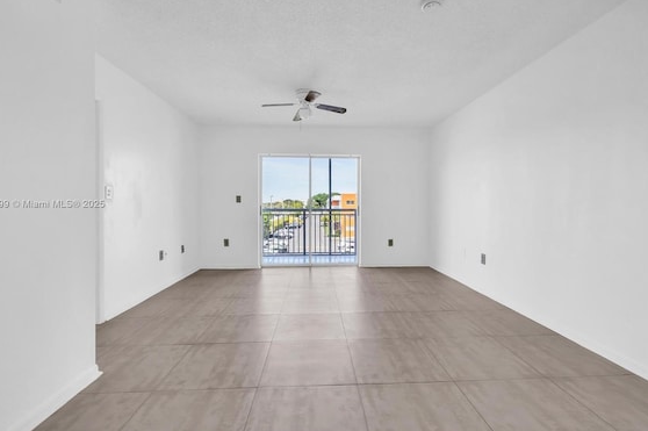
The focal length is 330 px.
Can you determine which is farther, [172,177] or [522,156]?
[172,177]

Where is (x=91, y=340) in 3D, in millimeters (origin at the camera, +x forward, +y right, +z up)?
(2019, -1410, -757)

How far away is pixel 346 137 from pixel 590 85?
3.52 meters

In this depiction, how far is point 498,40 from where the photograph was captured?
8.23ft

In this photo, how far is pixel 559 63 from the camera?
8.57ft

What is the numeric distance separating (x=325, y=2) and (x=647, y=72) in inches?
80.1

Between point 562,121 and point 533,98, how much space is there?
1.52 feet

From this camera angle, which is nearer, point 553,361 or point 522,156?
point 553,361

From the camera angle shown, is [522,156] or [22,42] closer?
[22,42]

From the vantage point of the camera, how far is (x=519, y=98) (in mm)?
3149

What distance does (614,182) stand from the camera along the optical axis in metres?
2.18

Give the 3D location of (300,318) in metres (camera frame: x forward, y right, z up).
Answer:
(3.09, -0.22, -0.96)

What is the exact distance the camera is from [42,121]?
5.30 feet

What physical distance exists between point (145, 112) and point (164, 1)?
1859 mm

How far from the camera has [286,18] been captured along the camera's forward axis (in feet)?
7.27

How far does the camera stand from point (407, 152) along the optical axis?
5.52 m

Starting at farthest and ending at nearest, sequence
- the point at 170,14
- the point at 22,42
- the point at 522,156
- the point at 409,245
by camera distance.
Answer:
1. the point at 409,245
2. the point at 522,156
3. the point at 170,14
4. the point at 22,42

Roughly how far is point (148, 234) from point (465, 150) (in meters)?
4.08

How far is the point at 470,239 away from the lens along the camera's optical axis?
4.18m

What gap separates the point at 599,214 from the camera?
230cm

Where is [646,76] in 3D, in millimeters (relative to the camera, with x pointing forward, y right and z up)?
(1955, 1984, 859)

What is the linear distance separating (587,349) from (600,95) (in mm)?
1828

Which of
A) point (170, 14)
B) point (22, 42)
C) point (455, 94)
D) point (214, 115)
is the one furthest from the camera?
point (214, 115)
